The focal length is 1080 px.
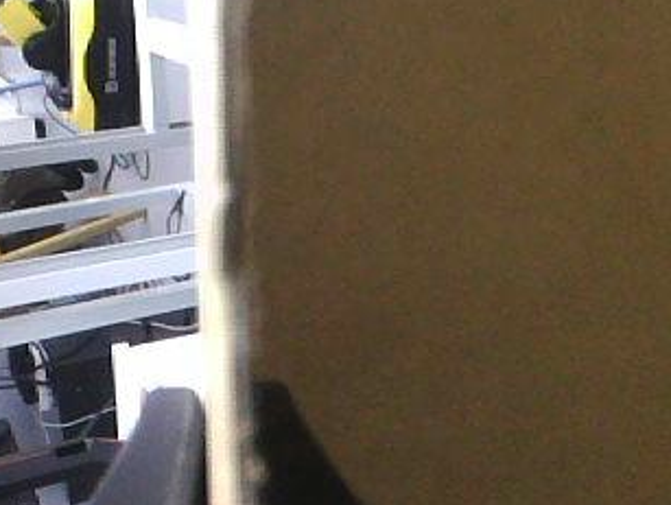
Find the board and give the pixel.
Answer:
(569, 147)

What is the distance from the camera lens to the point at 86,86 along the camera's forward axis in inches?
98.59

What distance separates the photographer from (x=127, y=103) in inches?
100.91

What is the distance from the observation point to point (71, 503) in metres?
2.762

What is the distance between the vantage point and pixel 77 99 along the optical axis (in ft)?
8.248

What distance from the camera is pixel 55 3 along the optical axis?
100.11 inches

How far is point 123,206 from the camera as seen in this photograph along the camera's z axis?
2332mm
